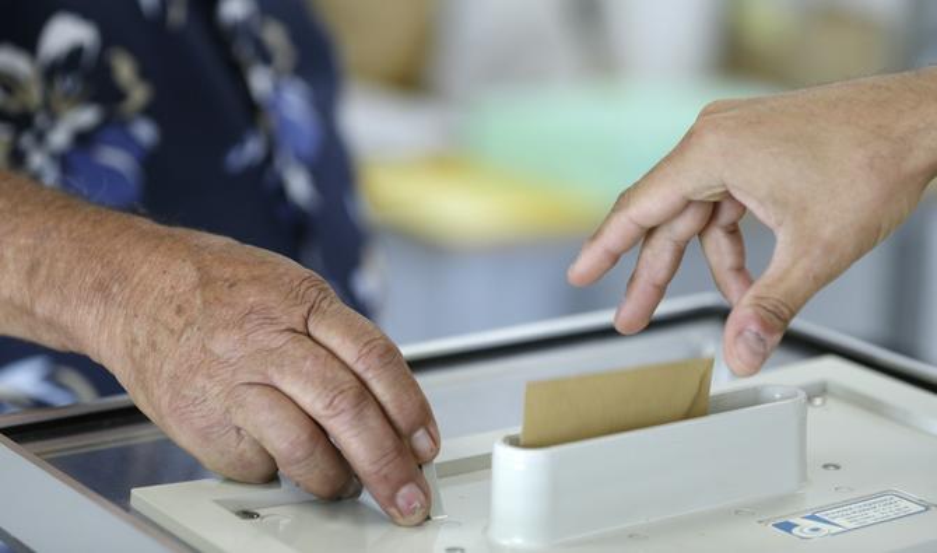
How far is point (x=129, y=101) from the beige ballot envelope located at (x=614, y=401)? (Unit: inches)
roughly 26.7in
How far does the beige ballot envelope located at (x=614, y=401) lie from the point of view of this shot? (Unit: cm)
The depth is 125.8cm.
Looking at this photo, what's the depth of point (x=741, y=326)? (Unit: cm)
Its depth is about 130.8cm.
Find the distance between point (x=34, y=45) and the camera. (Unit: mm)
About 1783mm.
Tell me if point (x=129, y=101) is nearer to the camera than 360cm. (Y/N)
Y.
